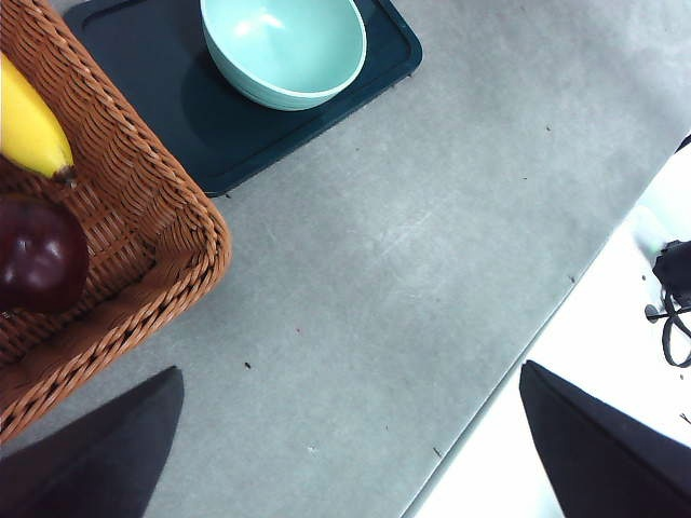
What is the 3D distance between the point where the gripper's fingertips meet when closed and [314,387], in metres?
0.237

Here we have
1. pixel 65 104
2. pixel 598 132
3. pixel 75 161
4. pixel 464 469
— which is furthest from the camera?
pixel 598 132

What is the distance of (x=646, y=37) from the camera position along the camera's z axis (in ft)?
2.096

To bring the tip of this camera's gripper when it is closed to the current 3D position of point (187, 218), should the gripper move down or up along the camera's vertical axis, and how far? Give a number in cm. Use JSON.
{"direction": "up", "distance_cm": 5.4}

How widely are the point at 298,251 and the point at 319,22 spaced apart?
18.6 centimetres

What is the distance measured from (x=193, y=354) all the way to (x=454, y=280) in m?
0.219

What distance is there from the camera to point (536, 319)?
0.446 metres

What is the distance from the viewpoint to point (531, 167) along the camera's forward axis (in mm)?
493

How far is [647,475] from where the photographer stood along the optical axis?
7.6 centimetres

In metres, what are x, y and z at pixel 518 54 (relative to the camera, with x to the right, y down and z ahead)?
(0.177, -0.220, 0.528)

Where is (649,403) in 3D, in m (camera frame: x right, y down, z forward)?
(0.285, 0.139, 0.475)

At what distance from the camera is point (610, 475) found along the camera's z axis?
86 millimetres

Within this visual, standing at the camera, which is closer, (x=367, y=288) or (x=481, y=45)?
(x=367, y=288)

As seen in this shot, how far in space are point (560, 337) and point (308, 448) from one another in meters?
0.256

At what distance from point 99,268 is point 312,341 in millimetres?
148

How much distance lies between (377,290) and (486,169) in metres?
0.173

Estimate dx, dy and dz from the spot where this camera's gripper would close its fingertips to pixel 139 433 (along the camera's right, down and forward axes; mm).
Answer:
(-45, 6, -22)

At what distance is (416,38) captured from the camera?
0.466 metres

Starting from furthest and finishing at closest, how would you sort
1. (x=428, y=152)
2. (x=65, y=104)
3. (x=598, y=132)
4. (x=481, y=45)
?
1. (x=598, y=132)
2. (x=481, y=45)
3. (x=428, y=152)
4. (x=65, y=104)

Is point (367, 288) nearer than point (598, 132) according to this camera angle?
Yes

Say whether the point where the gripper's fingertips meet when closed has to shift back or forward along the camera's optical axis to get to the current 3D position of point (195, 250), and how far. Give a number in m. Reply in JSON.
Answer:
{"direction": "forward", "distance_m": 0.164}

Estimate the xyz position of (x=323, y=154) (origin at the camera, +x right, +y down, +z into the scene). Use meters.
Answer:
(-0.025, -0.086, 0.402)

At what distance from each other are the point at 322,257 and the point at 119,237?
14.1cm

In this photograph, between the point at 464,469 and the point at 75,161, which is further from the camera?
the point at 464,469

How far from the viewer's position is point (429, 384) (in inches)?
15.23

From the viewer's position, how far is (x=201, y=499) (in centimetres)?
30.5

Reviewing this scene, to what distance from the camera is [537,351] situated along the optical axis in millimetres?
437
